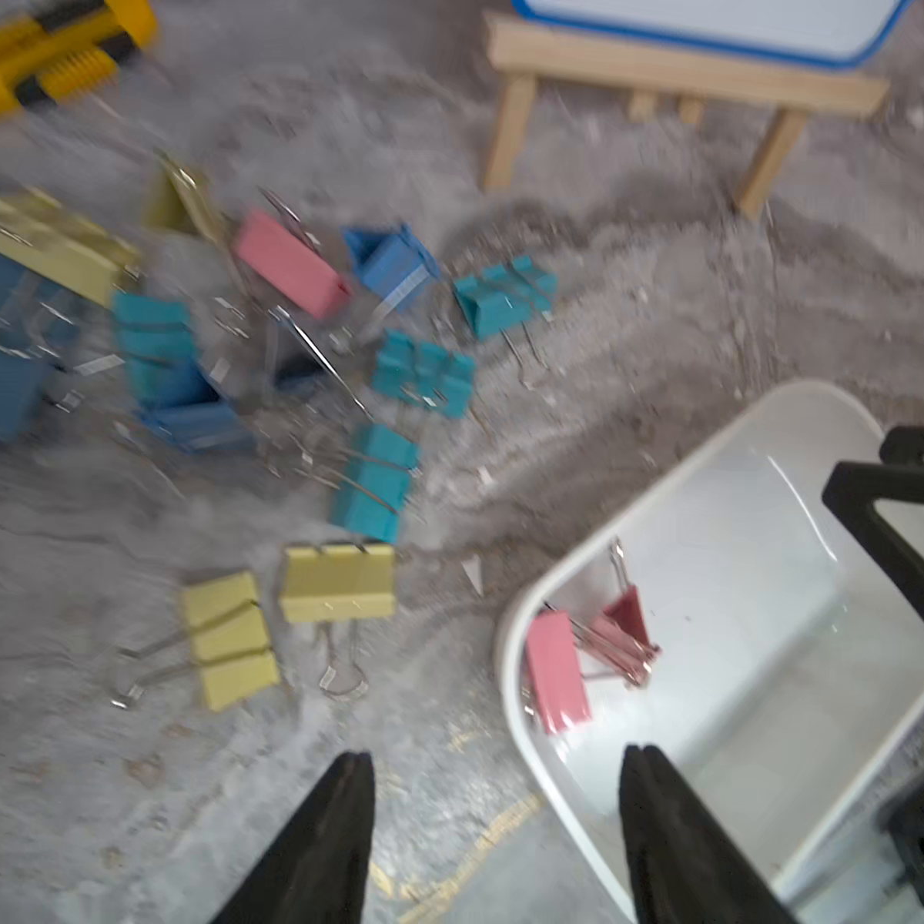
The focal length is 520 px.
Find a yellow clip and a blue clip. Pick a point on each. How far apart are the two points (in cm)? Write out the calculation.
Yellow clip: pixel (338, 579), depth ≈ 24.4 cm
Blue clip: pixel (503, 296), depth ≈ 28.9 cm
Difference in the image plane ≈ 16.0 cm
Depth difference = 28.9 − 24.4 = 4.5 cm
Distance = √(difference in the image plane² + depth difference²) = √(16.0² + 4.5²) = 16.6 cm
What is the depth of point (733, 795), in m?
0.26
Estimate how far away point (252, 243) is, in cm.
26.1
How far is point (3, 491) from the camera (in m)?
0.23
